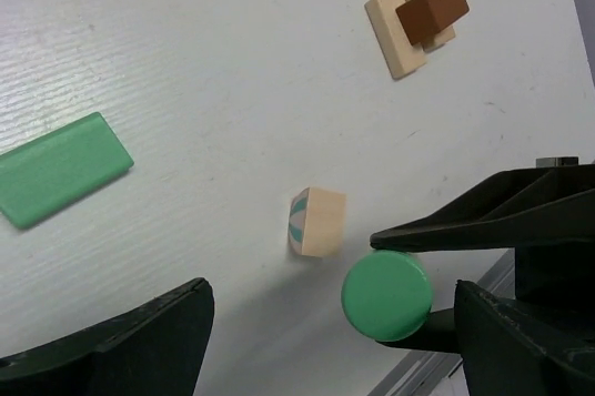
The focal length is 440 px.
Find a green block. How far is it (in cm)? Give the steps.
Position in the image: (48, 173)
Edge pixels: (40, 138), (74, 200)
Span in the image = √((74 - 40)² + (200 - 138)²) = 71 px
Physical span ≈ 3.1 cm
Depth = focal length · physical span / span in the image = 440 · 3.1 / 71 = 19.2 cm
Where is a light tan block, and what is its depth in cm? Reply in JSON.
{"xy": [403, 57], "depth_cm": 33.7}
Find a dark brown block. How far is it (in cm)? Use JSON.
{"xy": [437, 7], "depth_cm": 31.4}
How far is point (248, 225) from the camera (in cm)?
27.4
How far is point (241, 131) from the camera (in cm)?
27.1
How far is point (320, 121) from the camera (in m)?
0.307
